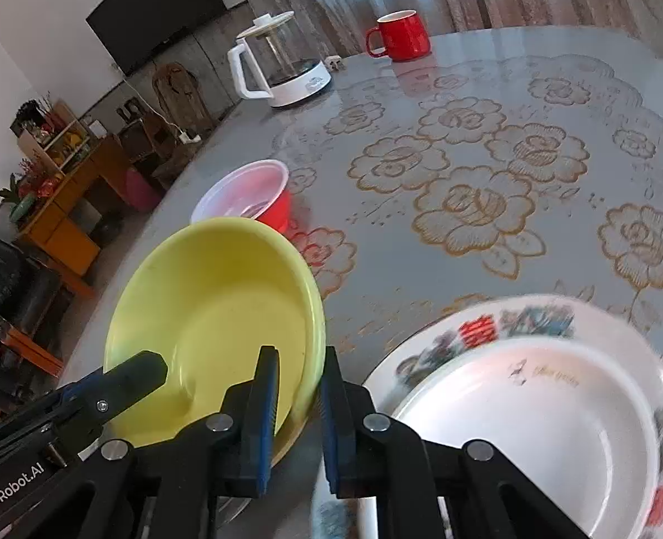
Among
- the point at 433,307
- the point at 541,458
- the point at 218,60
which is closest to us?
the point at 541,458

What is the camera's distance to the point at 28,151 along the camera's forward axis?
6.703 ft

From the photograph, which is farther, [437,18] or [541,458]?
[437,18]

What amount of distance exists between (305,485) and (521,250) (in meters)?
0.230

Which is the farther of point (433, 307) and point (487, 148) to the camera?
point (487, 148)

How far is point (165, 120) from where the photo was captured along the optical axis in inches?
86.24

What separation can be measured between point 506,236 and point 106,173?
3160 mm

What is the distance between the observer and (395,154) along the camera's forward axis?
0.377 m

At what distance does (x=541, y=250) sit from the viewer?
0.756ft

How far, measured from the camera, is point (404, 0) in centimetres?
128.1

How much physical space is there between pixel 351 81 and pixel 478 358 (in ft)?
1.882

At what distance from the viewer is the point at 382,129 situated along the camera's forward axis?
422 mm

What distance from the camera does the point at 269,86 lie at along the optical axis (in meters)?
0.564

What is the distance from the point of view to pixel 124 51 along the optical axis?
1.768m

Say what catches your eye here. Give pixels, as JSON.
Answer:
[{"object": "round table", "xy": [581, 110]}]

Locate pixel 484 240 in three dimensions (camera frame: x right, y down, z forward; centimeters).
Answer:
(12.5, -2.3, 25.8)

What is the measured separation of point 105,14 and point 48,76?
1.124 meters

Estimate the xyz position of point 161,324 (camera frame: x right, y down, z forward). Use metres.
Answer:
(-0.087, 0.029, 0.160)
